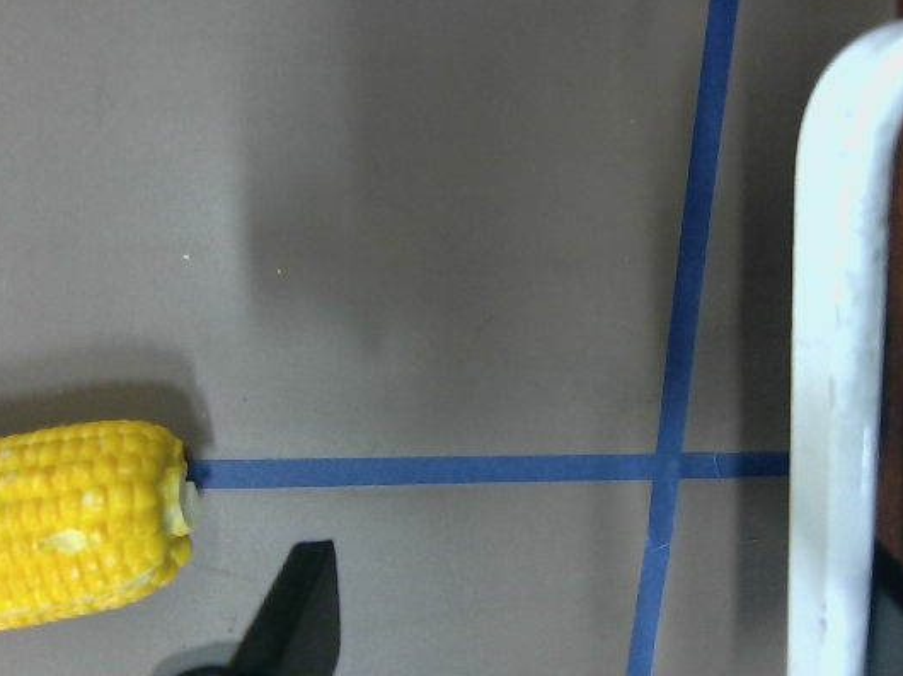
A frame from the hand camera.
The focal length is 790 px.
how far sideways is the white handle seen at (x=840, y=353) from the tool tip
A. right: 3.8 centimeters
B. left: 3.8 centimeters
A
